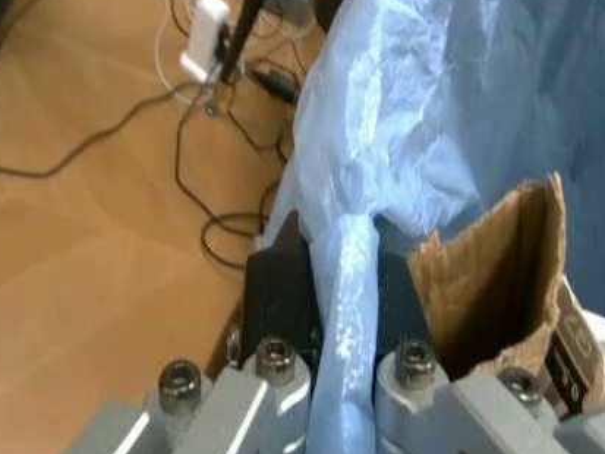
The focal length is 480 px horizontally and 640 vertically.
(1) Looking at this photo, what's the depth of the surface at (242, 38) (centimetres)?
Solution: 108.0 centimetres
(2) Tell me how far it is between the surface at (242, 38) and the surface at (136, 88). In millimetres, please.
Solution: 303 millimetres
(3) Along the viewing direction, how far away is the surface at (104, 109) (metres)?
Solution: 1.108 metres
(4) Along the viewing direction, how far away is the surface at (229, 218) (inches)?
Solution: 43.4 inches
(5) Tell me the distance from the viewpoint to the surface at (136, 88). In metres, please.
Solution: 1.180 metres
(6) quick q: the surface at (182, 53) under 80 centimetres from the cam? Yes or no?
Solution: No
